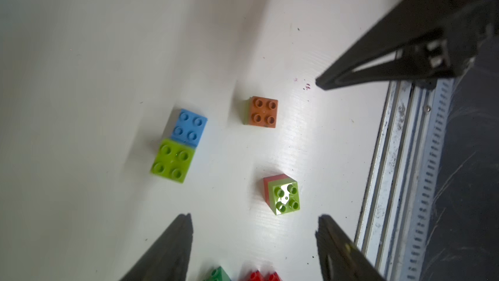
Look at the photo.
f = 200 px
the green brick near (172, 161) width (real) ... 0.030 metres
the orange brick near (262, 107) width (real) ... 0.037 metres
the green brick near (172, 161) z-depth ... 0.180 metres
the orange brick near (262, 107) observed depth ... 0.243 metres
